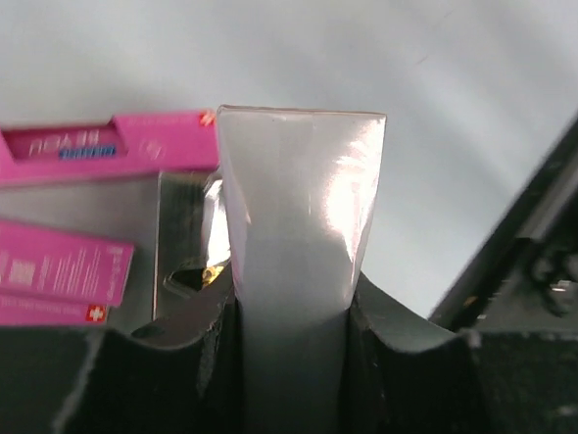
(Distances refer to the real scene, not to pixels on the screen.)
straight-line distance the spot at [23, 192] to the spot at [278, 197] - 23 cm.
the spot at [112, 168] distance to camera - 24 cm.
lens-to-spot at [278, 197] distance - 8 cm.
